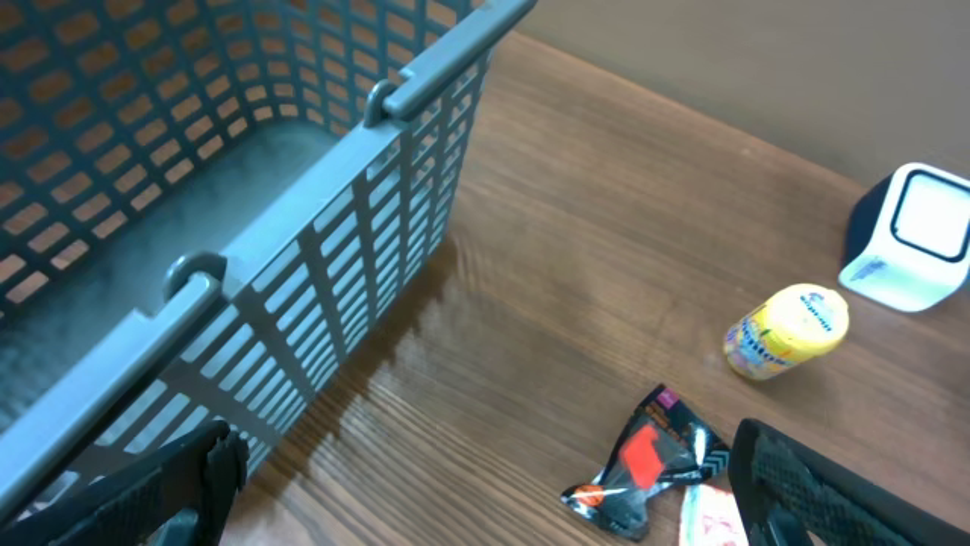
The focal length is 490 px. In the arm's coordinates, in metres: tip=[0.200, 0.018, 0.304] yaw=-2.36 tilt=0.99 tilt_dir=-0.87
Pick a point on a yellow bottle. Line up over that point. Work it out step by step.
Yellow bottle: at (796, 326)
Going straight down, the gripper lands at: (434, 531)
Offset right in the picture ≈ 0.274 m
Offset up in the picture ≈ 0.141 m
Picture right, in the arm's axes = (cos(yaw), sin(yaw)) = (cos(-2.36), sin(-2.36)) = (-0.710, -0.704)
Picture up, in the arm's axes = (-sin(yaw), cos(yaw)) = (0.704, -0.710)
Move = offset right × picture right + offset up × picture up = 0.274 × (-0.710, -0.704) + 0.141 × (0.704, -0.710) = (-0.095, -0.293) m
Target = tip + move = (0.200, 0.018) + (-0.095, -0.293) = (0.105, -0.275) m
Length of the move = √((-0.095)² + (-0.293)²) = 0.308 m
Lined up already (within 0.02 m)? 0.308 ≥ 0.02, so no
